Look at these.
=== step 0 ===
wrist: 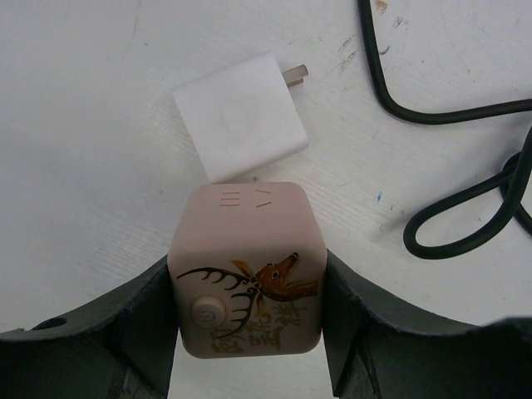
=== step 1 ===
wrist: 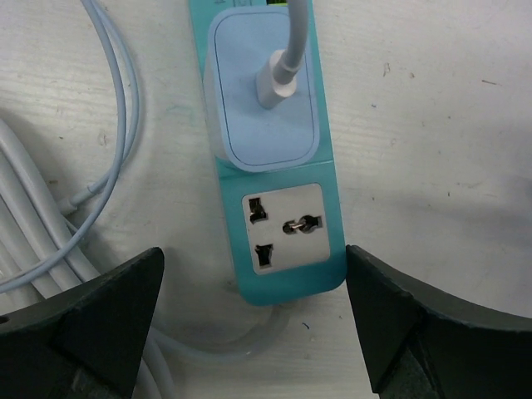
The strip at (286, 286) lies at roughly 13.5 cm from the camera.
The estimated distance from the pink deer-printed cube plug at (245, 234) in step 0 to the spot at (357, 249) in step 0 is 11.1 cm.
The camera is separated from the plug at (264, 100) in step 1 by 10.5 cm.
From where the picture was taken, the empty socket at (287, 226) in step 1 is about 13.3 cm away.
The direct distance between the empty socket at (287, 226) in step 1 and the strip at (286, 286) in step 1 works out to 2.5 cm.
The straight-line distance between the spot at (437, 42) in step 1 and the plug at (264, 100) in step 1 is 12.5 cm.
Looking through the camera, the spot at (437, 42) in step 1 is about 17.2 cm away.
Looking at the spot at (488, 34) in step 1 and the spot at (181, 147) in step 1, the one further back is the spot at (488, 34) in step 1.
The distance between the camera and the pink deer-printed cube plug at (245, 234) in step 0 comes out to 11.0 cm.
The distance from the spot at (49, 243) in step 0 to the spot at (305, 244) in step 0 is 15.7 cm.
